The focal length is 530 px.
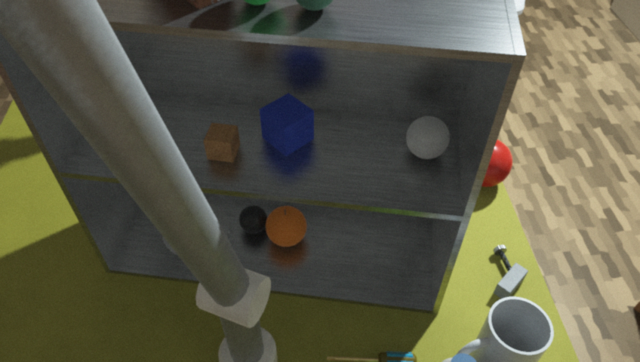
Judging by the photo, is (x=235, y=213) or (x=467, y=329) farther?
(x=235, y=213)

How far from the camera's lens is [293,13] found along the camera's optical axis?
1.511ft

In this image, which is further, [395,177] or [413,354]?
[413,354]

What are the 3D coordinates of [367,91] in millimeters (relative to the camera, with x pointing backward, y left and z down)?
(-660, -59, -112)

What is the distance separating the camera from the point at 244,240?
80.0 cm

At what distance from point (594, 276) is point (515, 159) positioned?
543 millimetres

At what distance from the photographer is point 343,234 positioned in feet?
2.652

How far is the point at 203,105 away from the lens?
0.696 meters

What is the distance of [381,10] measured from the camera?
1.523 feet

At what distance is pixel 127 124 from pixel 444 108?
0.467 meters

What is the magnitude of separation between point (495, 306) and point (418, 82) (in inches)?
10.99

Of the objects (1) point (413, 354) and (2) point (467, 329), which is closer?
(1) point (413, 354)

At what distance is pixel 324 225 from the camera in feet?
2.694

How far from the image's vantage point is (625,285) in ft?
5.489

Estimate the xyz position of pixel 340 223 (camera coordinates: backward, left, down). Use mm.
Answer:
(-823, -31, 66)

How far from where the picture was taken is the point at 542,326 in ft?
2.016

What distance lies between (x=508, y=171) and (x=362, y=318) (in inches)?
13.43

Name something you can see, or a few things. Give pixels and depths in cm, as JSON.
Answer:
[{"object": "bolt", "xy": [501, 253], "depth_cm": 78.1}, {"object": "ball", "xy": [253, 219], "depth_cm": 78.0}, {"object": "cube", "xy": [222, 142], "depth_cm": 60.2}]
